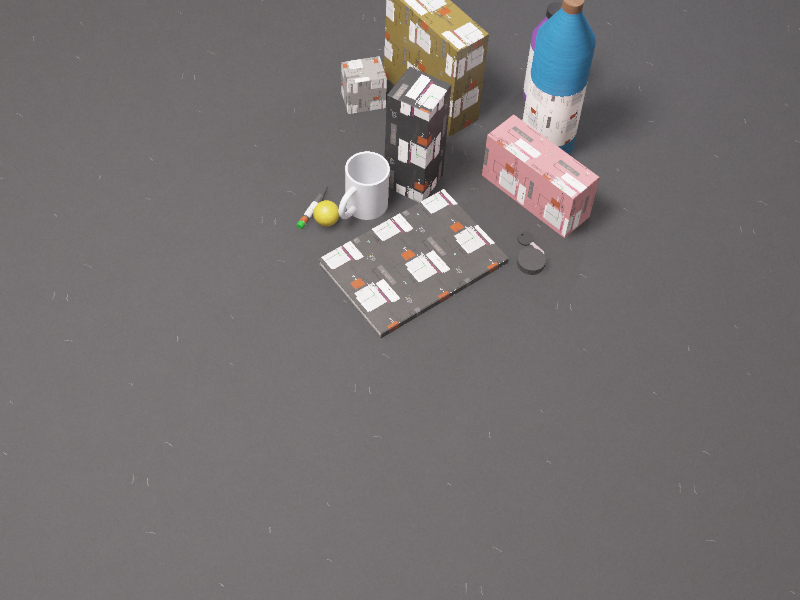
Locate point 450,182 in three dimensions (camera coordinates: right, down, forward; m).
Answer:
(0.080, -0.186, 2.121)

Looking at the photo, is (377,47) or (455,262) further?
(377,47)

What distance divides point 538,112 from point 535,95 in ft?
0.10

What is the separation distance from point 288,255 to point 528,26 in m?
0.64

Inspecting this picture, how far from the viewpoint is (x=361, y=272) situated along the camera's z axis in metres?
2.00

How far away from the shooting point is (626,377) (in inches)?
75.95

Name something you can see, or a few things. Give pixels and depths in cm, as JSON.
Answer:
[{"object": "bottle", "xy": [560, 75], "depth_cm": 198.5}, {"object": "mug", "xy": [365, 186], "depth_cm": 200.6}]

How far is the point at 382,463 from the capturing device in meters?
1.84

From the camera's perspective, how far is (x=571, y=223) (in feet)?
6.72

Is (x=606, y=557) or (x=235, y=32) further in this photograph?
(x=235, y=32)

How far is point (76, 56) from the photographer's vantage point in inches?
88.39

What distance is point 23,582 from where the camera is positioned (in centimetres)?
172.3

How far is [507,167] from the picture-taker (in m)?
2.06

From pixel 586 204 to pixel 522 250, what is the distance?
0.398 ft

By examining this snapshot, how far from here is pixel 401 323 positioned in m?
1.96

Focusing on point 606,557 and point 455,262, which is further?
point 455,262

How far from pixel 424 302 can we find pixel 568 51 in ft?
1.38

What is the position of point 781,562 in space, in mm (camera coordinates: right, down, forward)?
(505, 348, 1776)
